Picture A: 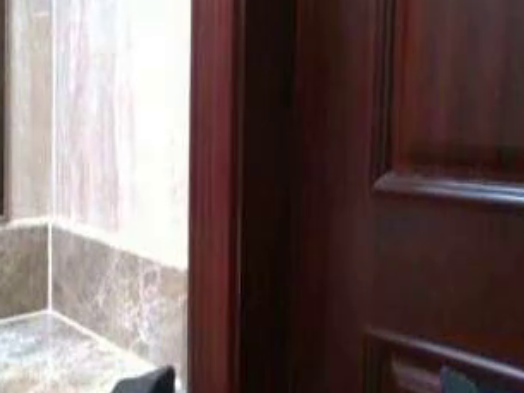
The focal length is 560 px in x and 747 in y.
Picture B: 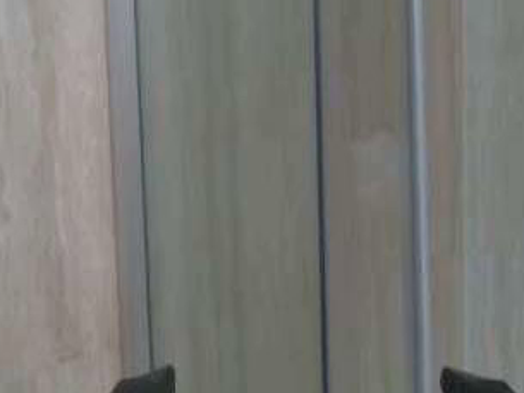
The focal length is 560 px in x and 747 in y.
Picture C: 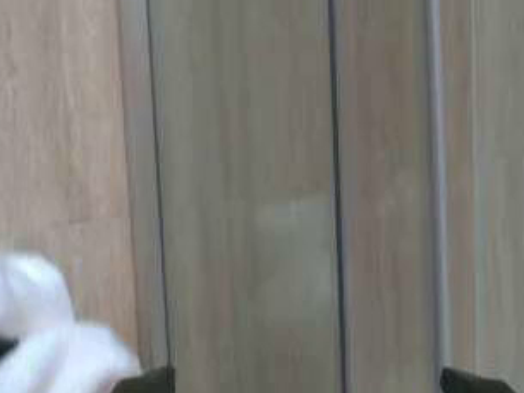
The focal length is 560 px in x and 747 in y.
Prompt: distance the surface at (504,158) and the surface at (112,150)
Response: 32.7 inches

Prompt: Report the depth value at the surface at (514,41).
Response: 45.5 inches

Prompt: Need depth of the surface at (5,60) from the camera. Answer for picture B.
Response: 28.1 inches

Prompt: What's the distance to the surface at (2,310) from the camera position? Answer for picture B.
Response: 28.6 inches

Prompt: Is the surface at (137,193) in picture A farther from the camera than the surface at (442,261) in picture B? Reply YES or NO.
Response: NO

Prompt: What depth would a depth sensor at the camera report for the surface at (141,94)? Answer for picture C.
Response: 30.4 inches

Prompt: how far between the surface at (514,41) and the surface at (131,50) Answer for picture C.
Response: 31.9 inches

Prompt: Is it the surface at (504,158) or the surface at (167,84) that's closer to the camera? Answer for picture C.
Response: the surface at (167,84)

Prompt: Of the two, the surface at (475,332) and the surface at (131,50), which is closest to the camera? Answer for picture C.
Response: the surface at (131,50)

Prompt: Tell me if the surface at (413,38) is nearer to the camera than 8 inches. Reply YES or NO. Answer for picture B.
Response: NO

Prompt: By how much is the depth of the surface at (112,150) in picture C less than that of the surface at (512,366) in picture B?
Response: 15.0 inches

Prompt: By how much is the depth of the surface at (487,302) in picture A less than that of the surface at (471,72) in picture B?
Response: 25.1 inches

